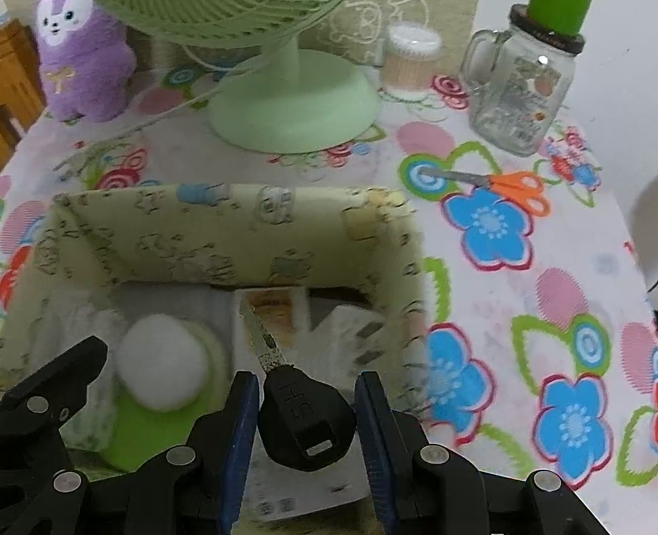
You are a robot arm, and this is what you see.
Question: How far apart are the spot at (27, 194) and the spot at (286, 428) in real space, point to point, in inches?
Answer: 14.9 inches

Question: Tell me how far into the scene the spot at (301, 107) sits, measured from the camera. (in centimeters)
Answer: 32.5 centimeters

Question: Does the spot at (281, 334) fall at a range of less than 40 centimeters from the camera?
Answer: Yes

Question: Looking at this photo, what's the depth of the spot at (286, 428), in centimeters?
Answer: 11.0 centimeters

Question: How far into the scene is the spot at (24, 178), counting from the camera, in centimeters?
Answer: 31.2 centimeters

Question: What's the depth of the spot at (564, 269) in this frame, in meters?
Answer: 0.270 meters

